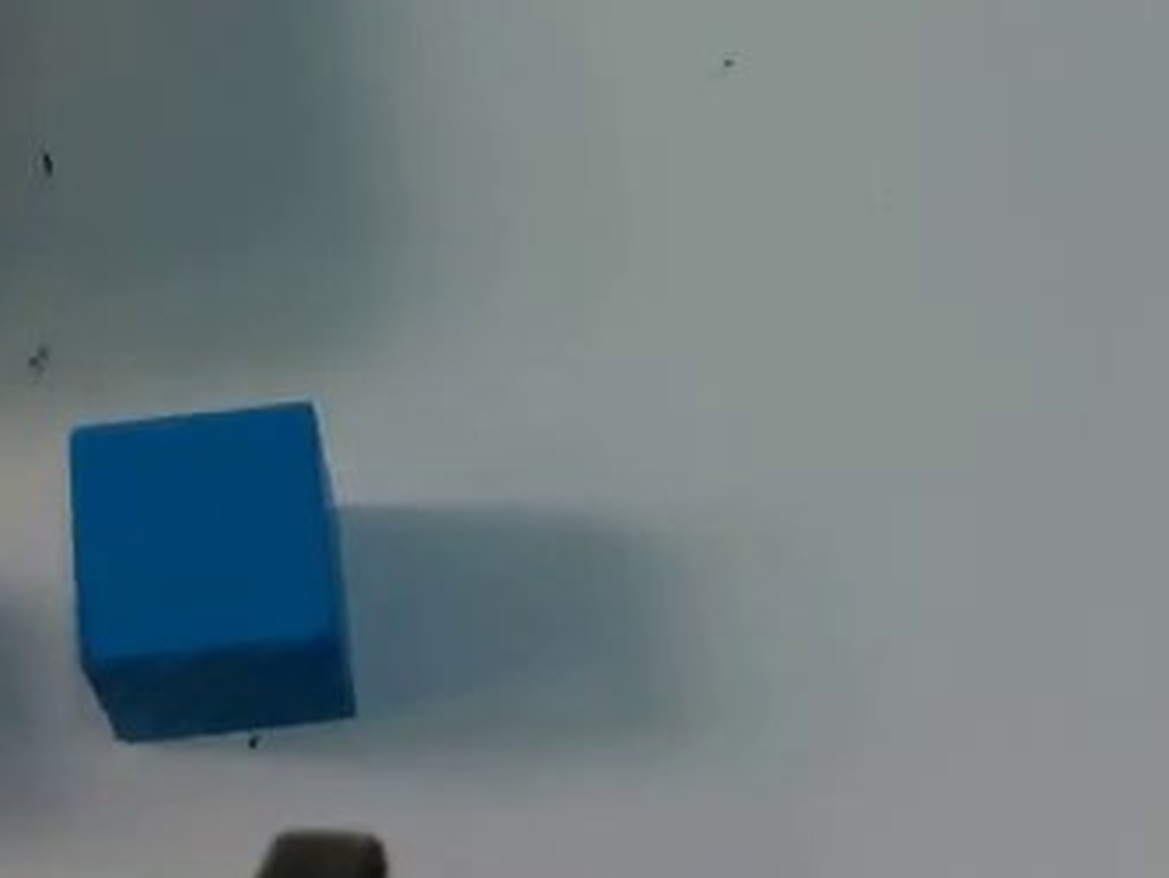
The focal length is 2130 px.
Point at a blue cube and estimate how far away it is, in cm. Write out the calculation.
Location: (211, 571)
Opposite edges: (192, 414), (221, 731)
Apparent size = √((221 - 192)² + (731 - 414)²) = 318 px
Real size ≈ 6.6 cm
Distance = focal length × real size / apparent size = 2130 × 6.6 / 318 = 44.2 cm
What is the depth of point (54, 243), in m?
0.502
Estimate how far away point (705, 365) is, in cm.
48.3
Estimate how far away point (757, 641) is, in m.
0.452
